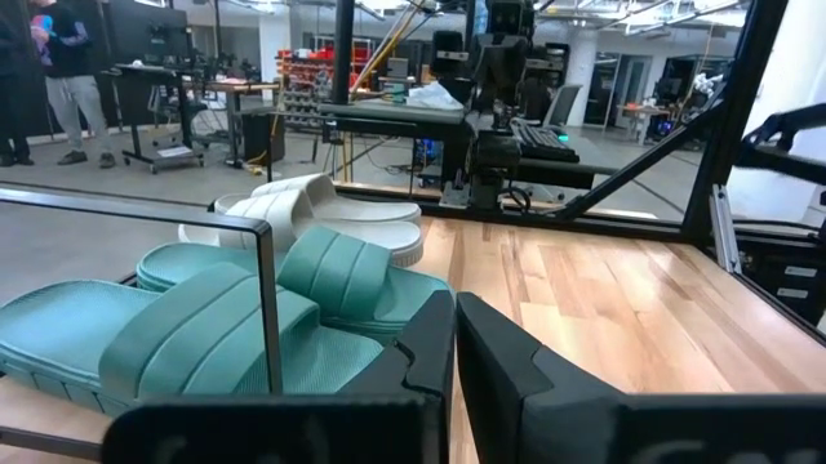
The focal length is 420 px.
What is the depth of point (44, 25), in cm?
340.4
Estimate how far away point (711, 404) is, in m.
0.04
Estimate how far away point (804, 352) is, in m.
0.49
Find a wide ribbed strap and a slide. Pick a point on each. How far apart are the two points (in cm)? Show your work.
Wide ribbed strap: at (333, 270), depth ≈ 34.9 cm
Slide: at (112, 346), depth ≈ 23.8 cm
Offset across the image ≈ 11.1 cm
Depth offset = 34.9 - 23.8 = 11.1 cm
Total distance = sqrt(offset across the image^2 + depth offset^2) = sqrt(11.1^2 + 11.1^2) = 15.7 cm
